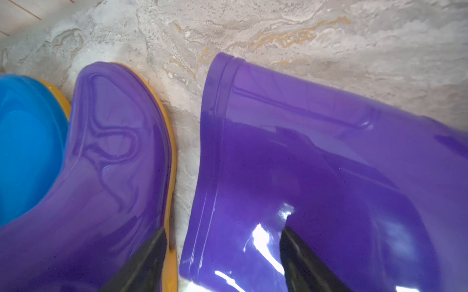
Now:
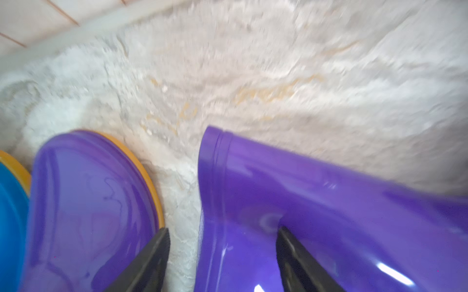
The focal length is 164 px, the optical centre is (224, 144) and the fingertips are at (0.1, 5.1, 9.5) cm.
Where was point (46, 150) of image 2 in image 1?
[84, 77]
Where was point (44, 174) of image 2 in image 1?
[82, 96]
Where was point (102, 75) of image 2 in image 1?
[134, 22]
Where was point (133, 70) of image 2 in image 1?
[161, 16]
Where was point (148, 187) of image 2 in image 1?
[165, 124]
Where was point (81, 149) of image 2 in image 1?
[113, 77]
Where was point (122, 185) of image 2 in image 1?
[145, 117]
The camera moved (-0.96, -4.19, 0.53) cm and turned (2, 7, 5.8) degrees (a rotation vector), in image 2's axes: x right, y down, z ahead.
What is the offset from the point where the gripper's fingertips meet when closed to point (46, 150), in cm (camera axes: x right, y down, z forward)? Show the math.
Same point in image 1: (84, 77)
Lens distortion: small, but non-square pixels can throw off triangulation
Depth by eye ~ 12.7 cm
Right of the camera = (x - centre x) * depth / focal length = (46 - 224) * 12.7 / 164 = -13.8 cm
Down from the camera = (y - centre y) * depth / focal length = (150 - 144) * 12.7 / 164 = 0.5 cm
Offset = (right, down, depth) - fingertips = (-13.8, 0.5, 12.7) - (0.1, 5.1, 9.5) = (-13.9, -4.6, 3.2) cm
Between the fingers? no
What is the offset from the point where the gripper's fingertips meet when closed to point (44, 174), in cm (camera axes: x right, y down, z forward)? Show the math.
Same point in image 1: (82, 96)
Lens distortion: small, but non-square pixels can throw off triangulation
Depth by eye ~ 12.4 cm
Right of the camera = (x - centre x) * depth / focal length = (44 - 224) * 12.4 / 164 = -13.6 cm
Down from the camera = (y - centre y) * depth / focal length = (174 - 144) * 12.4 / 164 = 2.3 cm
Offset = (right, down, depth) - fingertips = (-13.6, 2.3, 12.4) - (0.1, 5.1, 9.5) = (-13.7, -2.8, 2.9) cm
Between the fingers? no
